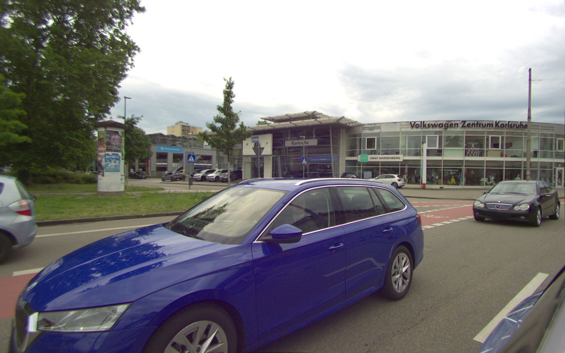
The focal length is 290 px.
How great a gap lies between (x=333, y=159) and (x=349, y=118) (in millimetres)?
5738

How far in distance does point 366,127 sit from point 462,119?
1003cm

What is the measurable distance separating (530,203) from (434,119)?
25.9 metres

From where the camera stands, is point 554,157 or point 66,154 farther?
point 554,157

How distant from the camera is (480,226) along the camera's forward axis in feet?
29.0

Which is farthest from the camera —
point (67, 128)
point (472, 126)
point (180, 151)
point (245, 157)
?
point (180, 151)

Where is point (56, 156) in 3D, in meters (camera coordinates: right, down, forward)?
(-17.17, -1.20, 22.61)

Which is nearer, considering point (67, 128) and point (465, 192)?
point (67, 128)

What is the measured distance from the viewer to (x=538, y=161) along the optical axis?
3357 cm

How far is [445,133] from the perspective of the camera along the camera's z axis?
3196 centimetres

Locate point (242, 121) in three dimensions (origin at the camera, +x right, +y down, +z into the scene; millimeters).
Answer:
(-2193, -3049, 17830)

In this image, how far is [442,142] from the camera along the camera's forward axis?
35.4 m

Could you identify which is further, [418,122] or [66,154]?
[418,122]

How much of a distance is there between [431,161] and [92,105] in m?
33.3

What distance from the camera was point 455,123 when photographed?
3165 centimetres

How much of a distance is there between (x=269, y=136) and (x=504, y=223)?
104ft

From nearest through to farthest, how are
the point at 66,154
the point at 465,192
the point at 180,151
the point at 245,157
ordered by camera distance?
the point at 66,154 → the point at 465,192 → the point at 245,157 → the point at 180,151

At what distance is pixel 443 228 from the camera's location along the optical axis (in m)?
8.45

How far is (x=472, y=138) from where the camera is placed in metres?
32.3

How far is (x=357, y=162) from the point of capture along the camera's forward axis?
121 feet

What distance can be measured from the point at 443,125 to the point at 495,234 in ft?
92.0

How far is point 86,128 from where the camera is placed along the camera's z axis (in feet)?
81.5

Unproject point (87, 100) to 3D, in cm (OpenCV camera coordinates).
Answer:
(-1293, -471, 1974)
